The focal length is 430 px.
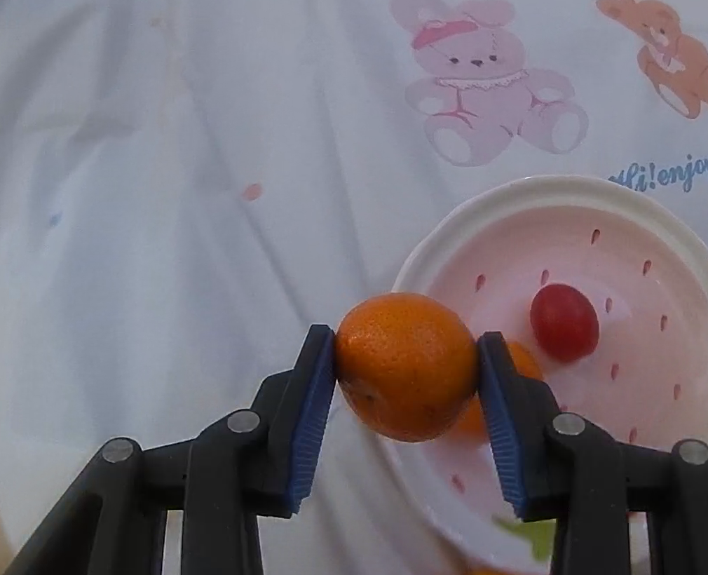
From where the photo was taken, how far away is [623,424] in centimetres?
18.2

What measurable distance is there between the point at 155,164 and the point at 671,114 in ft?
1.10

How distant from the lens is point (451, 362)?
0.11 meters

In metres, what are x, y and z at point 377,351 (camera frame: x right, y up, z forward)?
(0.006, -0.016, 0.107)

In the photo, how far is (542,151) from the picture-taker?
0.742 feet

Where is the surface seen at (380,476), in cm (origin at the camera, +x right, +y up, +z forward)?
(1.0, -8.2, 17.6)

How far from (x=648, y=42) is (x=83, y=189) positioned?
1.363 ft

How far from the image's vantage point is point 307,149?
229mm

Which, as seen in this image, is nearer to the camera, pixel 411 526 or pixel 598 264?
pixel 411 526

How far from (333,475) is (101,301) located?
0.469ft

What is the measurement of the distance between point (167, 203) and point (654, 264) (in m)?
0.27

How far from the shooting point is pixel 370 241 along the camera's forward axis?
0.703ft

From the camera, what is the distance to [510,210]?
0.669ft

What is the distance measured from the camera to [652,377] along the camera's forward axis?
0.19m

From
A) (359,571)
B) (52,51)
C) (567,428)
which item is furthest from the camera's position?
(52,51)

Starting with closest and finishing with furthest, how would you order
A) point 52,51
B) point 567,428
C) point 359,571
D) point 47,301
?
point 567,428 < point 359,571 < point 47,301 < point 52,51

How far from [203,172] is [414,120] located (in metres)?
0.12

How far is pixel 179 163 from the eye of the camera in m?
0.22

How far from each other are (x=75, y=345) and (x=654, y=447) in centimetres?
30.1

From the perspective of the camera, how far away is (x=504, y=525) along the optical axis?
15.9 cm

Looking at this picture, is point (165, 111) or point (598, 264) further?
point (165, 111)

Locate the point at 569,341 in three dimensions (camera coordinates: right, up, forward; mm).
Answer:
(97, -27, 178)

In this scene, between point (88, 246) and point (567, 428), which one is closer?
point (567, 428)
